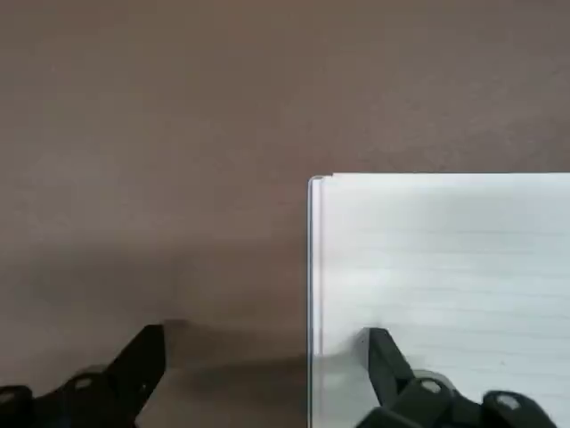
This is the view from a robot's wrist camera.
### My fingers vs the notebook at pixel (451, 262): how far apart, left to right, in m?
0.078 m to the right.

